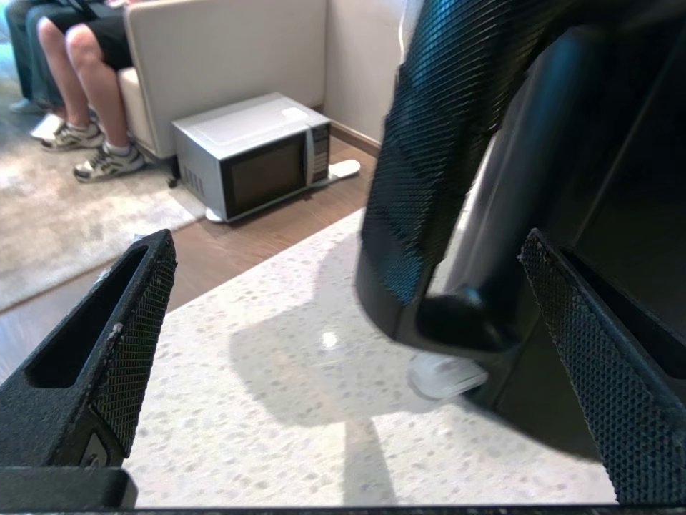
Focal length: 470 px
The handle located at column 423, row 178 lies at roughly 11.7 cm from the camera.
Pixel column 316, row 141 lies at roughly 163.8 cm from the camera.
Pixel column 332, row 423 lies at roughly 19.5 cm from the camera.
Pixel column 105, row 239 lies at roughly 149.4 cm from the camera.
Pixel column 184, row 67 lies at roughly 156.6 cm from the camera.
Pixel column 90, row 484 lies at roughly 5.1 cm from the camera.
